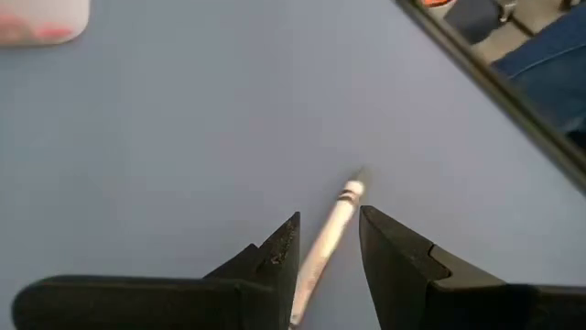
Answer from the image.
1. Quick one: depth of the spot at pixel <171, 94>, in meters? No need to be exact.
0.16m
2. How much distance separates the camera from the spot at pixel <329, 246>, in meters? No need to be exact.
0.12m
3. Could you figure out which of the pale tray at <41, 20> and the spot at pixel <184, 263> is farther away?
the pale tray at <41, 20>
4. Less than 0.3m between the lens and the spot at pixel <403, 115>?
yes
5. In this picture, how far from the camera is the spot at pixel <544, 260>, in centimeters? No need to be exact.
14cm
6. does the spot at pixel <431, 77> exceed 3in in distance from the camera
yes
